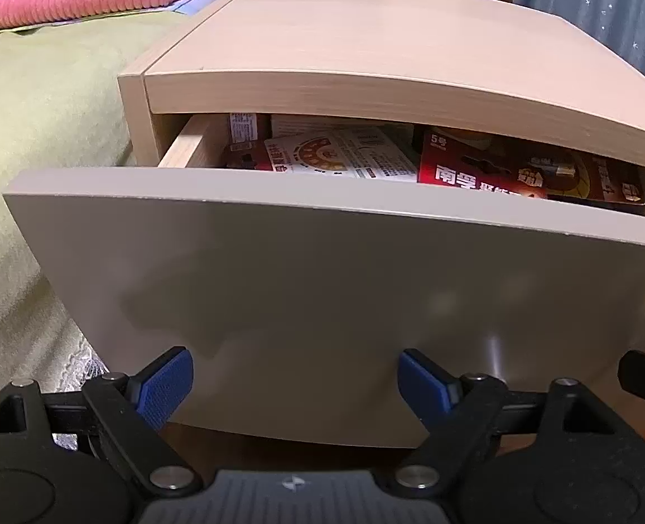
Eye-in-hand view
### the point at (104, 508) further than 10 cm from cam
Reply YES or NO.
NO

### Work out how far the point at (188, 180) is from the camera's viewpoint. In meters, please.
around 0.11 m

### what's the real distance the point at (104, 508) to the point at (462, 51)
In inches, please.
around 11 in

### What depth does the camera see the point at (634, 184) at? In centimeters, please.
around 24 cm

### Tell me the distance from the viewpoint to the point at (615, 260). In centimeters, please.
around 11 cm

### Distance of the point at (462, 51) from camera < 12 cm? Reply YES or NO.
NO

